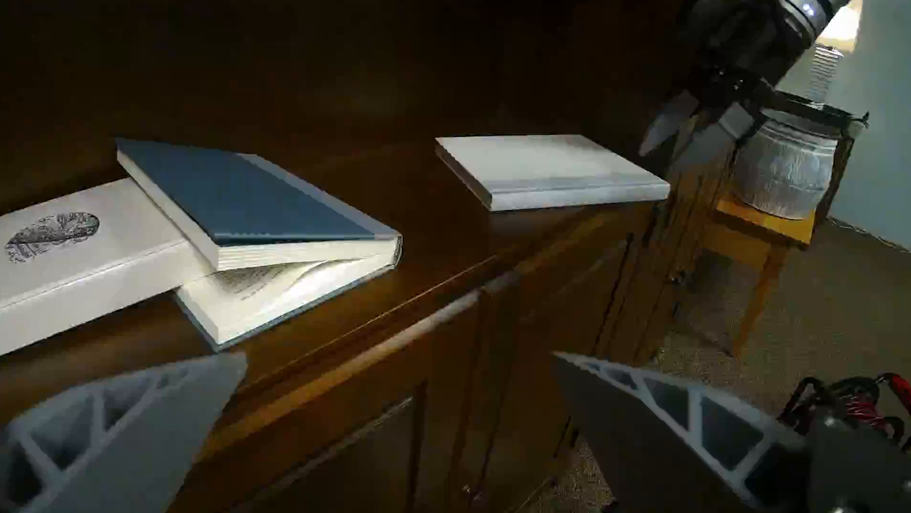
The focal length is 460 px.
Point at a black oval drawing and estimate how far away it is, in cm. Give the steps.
Location: (56, 230)
Endpoints: (5, 249), (97, 217)
Span in pixels = sqrt((97 - 5)^2 + (249 - 217)^2) = 97 px
Physical span: about 7.3 cm
Distance = focal length * physical span / span in pixels = 460 * 7.3 / 97 = 34.6 cm
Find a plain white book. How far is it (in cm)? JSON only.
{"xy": [22, 277], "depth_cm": 28.1}
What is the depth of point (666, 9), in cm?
57.0
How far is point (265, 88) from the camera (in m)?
0.50
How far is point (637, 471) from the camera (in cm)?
7.7
